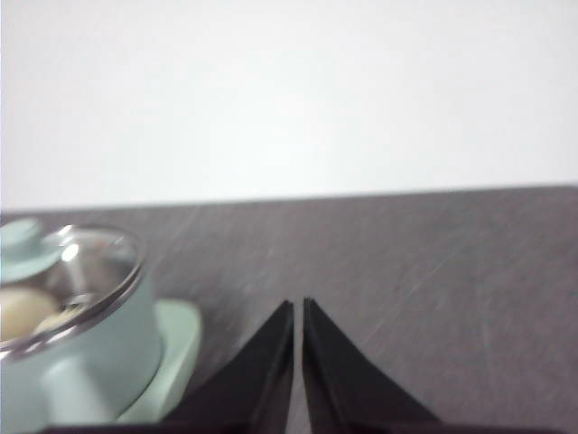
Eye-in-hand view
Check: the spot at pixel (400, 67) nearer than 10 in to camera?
no

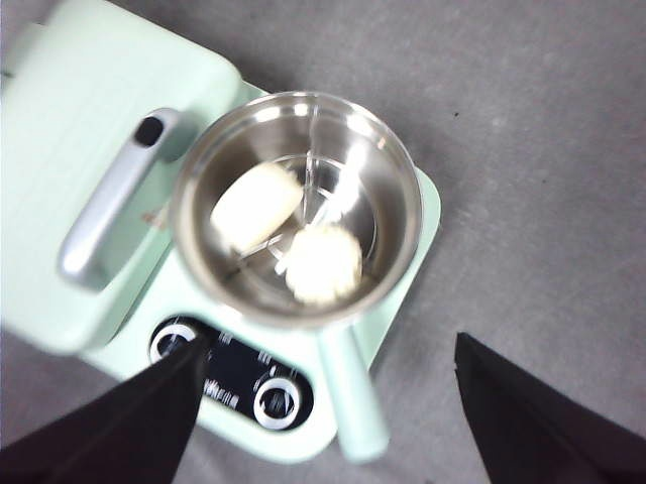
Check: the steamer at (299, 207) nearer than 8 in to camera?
no

